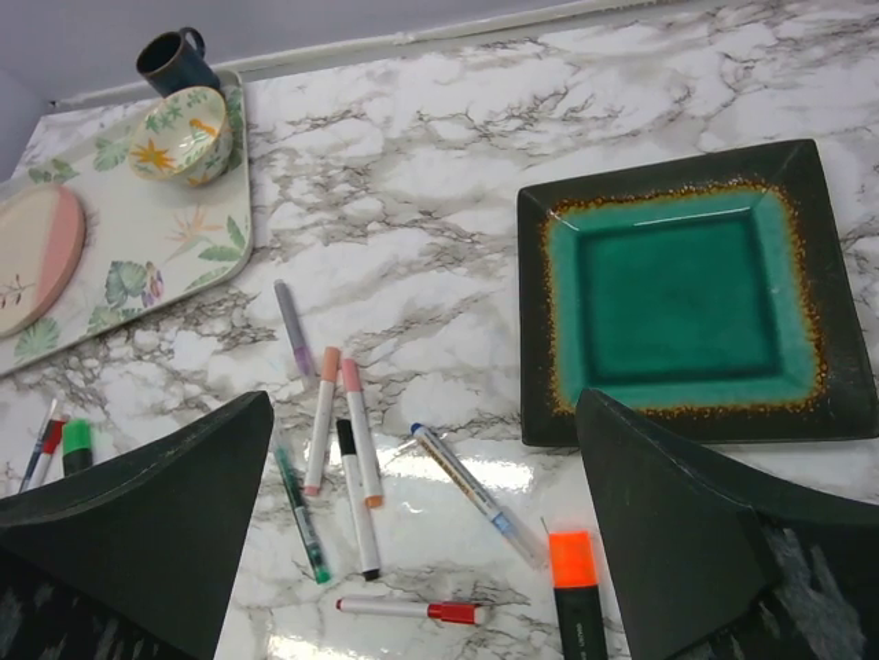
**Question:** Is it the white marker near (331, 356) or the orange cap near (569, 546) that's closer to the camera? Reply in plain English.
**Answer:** The orange cap is nearer the lens.

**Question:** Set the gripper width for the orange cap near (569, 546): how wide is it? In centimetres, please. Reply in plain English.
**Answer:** I'd say 2.5 cm.

